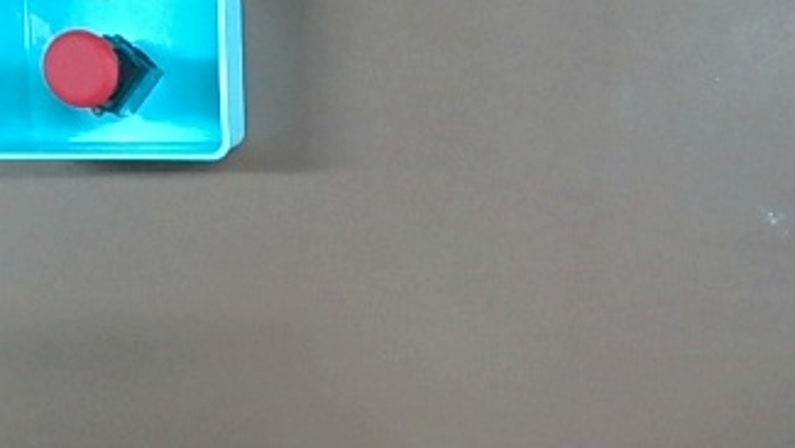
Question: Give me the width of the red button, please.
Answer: about 38 millimetres

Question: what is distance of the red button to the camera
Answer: about 479 millimetres

